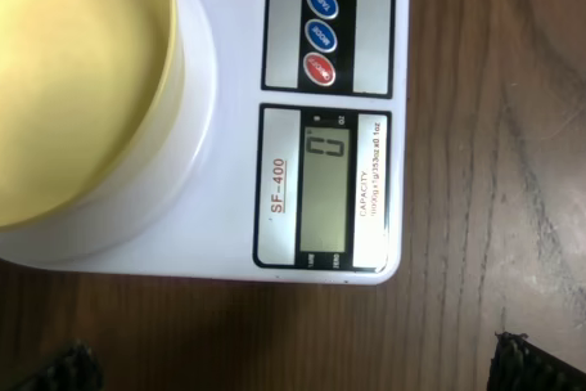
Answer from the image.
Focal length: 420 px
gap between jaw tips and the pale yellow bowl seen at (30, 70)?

15.1 centimetres.

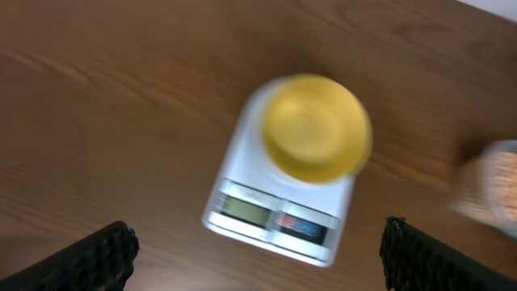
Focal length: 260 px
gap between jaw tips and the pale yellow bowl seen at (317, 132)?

24.0 centimetres.

